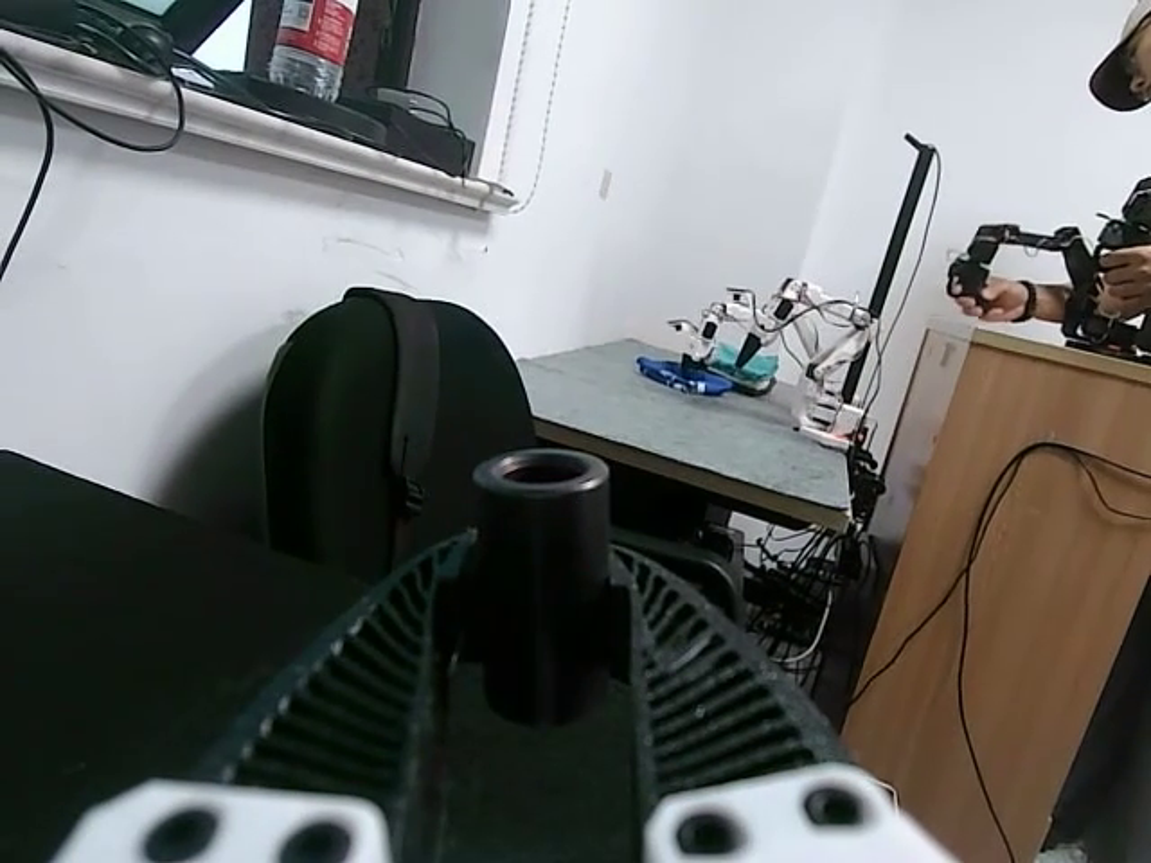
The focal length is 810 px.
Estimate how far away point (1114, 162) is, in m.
1.92
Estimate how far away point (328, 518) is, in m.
0.64
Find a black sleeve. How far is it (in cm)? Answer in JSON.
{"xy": [540, 621], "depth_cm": 11.7}
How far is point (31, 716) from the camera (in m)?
0.33
